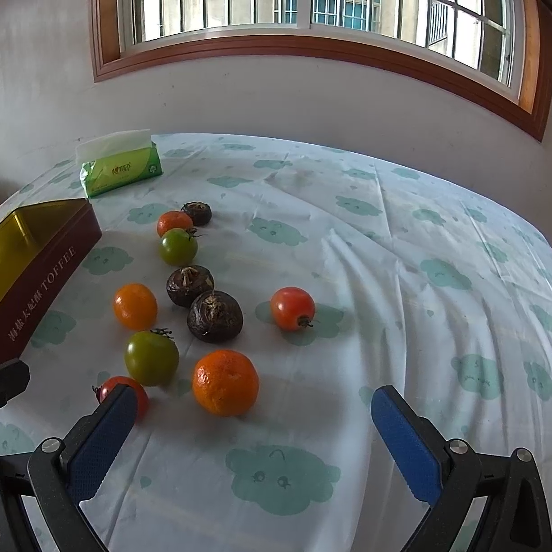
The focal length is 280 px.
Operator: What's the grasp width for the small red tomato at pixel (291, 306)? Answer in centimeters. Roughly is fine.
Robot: 3 cm
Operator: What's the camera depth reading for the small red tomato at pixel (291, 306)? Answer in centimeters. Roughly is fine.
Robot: 19 cm
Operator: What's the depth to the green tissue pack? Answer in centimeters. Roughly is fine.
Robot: 35 cm
